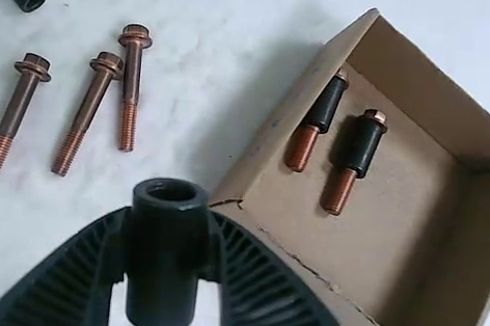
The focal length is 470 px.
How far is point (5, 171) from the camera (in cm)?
25.4
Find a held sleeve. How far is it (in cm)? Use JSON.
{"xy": [168, 260], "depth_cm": 11.8}
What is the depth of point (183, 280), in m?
0.12
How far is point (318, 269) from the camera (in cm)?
29.1
